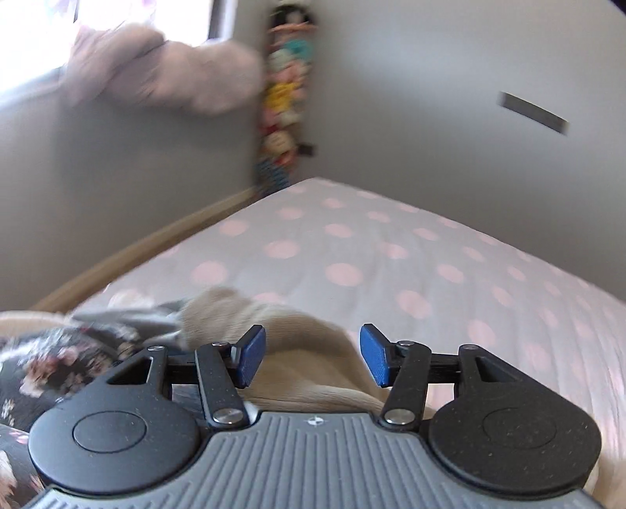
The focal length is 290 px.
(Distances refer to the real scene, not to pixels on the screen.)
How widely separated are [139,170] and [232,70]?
2.168ft

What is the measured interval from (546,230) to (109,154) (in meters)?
2.314

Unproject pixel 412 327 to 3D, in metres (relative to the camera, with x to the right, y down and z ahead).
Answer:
(0.171, 0.112, 0.485)

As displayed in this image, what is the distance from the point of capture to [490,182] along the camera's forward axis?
4.694 feet

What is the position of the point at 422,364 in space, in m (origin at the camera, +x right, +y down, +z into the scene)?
(0.034, 0.032, 0.085)

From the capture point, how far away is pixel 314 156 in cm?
189.5

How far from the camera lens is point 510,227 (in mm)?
1472

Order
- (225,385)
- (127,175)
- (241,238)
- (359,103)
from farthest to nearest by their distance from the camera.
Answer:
1. (359,103)
2. (127,175)
3. (241,238)
4. (225,385)

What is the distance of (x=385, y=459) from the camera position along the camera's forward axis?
0.048m

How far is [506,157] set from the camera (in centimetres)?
132.2

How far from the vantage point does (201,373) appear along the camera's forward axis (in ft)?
0.257

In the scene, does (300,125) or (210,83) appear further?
(300,125)

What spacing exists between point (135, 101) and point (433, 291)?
46.66 inches

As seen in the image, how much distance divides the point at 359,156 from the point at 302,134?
422 mm

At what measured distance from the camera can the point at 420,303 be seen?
1.777 feet

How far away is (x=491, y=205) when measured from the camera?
1.483 m

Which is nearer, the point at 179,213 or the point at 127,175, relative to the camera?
the point at 127,175

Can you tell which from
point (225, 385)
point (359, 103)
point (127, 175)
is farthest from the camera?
point (359, 103)

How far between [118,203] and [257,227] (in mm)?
855

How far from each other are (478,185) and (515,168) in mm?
262

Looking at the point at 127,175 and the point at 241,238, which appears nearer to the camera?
the point at 241,238

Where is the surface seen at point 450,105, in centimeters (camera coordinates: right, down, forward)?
(76.1, -89.3, 135.0)

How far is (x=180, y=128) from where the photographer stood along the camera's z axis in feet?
3.967
